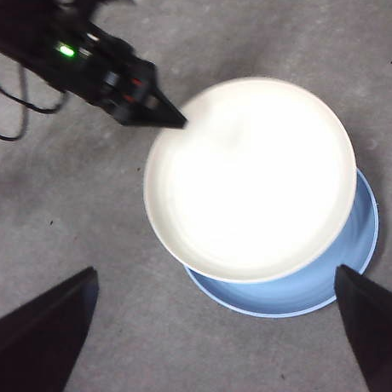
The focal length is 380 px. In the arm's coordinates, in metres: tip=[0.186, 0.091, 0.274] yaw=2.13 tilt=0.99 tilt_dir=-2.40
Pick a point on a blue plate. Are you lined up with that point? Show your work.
Blue plate: pixel (295, 293)
Where the gripper would land if lowered vertically: (294, 384)
Error right in the picture ≈ 0.010 m
Error up in the picture ≈ 0.074 m
Picture right, in the arm's axes = (cos(yaw), sin(yaw)) = (cos(2.13), sin(2.13)) = (-0.531, 0.848)
Picture up, in the arm's axes = (-sin(yaw), cos(yaw)) = (-0.848, -0.531)
Move = error right × picture right + error up × picture up = 0.010 × (-0.531, 0.848) + 0.074 × (-0.848, -0.531) = (-0.068, -0.031) m
Goal = tip + move = (0.186, 0.091) + (-0.068, -0.031) = (0.118, 0.060) m
Length of the move = √((-0.068)² + (-0.031)²) = 0.075 m
Lined up (within 0.02 m)? 0.075 ≥ 0.02, so no
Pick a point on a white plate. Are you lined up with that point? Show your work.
White plate: pixel (247, 176)
Where the gripper would land if lowered vertically: (294, 384)
Error right in the picture ≈ -0.022 m
Error up in the picture ≈ 0.183 m
Picture right, in the arm's axes = (cos(yaw), sin(yaw)) = (cos(2.13), sin(2.13)) = (-0.531, 0.848)
Picture up, in the arm's axes = (-sin(yaw), cos(yaw)) = (-0.848, -0.531)
Move = error right × picture right + error up × picture up = -0.022 × (-0.531, 0.848) + 0.183 × (-0.848, -0.531) = (-0.144, -0.116) m
Goal = tip + move = (0.186, 0.091) + (-0.144, -0.116) = (0.042, -0.025) m
Length of the move = √((-0.144)² + (-0.116)²) = 0.185 m
Lined up (within 0.02 m)? 0.185 ≥ 0.02, so no
